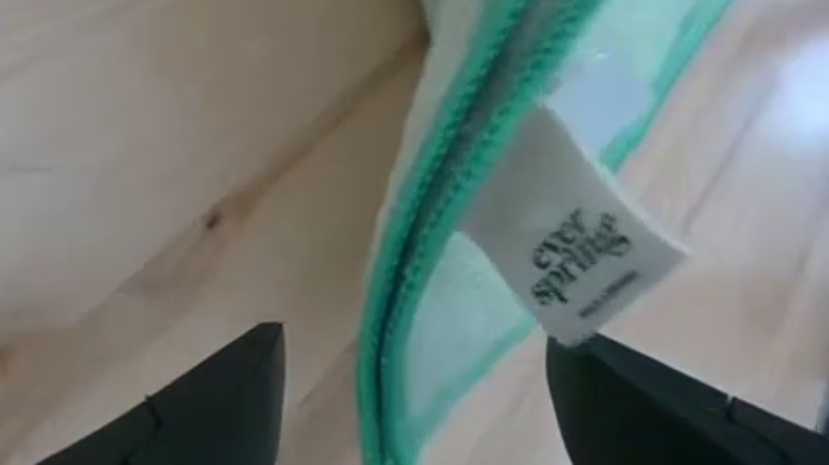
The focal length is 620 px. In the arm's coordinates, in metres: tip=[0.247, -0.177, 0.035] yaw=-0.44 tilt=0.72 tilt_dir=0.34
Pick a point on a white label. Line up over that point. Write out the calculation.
White label: pixel (584, 253)
Spot straight below the gripper: (305, 346)
Offset right in the image ≈ 0.001 m
Offset up in the image ≈ 0.014 m
Image right, in the arm's axes = (cos(yaw), sin(yaw)) = (cos(-0.44), sin(-0.44)) = (0.905, -0.426)
Image up, in the arm's axes = (-sin(yaw), cos(yaw)) = (0.426, 0.905)
Move = offset right × image right + offset up × image up = 0.001 × (0.905, -0.426) + 0.014 × (0.426, 0.905) = (0.007, 0.012) m
Target = tip + move = (0.247, -0.177) + (0.007, 0.012) = (0.254, -0.165) m
Length of the move = √(0.007² + 0.012²) = 0.014 m
Lined up already (within 0.02 m)? 0.014 < 0.02, so yes
